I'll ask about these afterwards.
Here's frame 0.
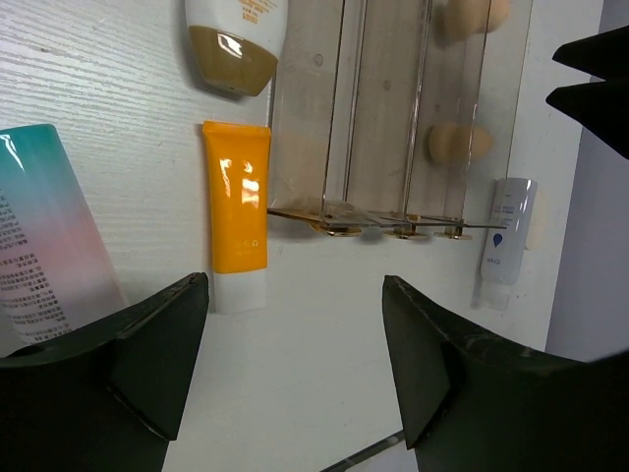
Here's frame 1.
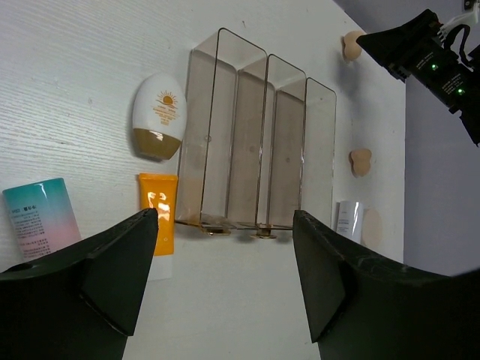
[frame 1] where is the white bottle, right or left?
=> left
